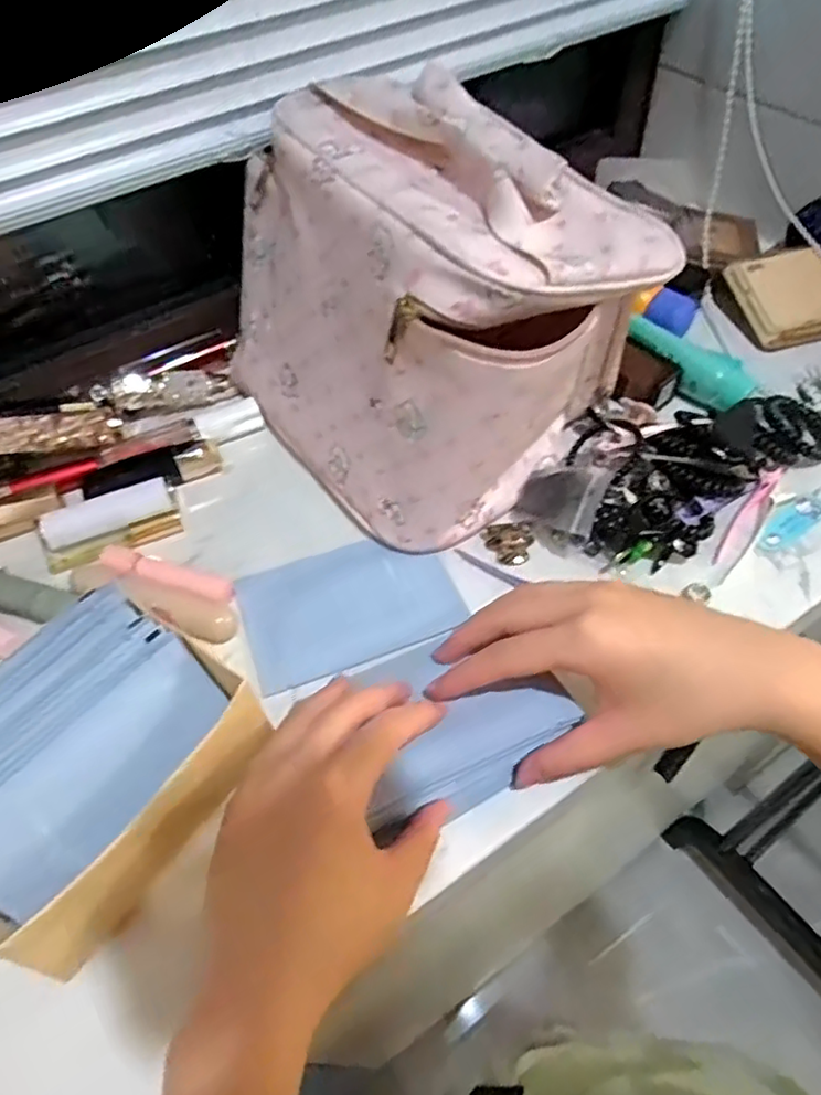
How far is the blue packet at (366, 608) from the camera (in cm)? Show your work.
Edge pixels: (246, 641), (448, 574)
True span ≈ 12.0 cm
Span in pixels = √((448 − 246)² + (641 − 574)²) = 213 px
Focal length ≈ 690 px
Depth = focal length × true span / span in pixels = 690 × 12.0 / 213 = 38.9 cm
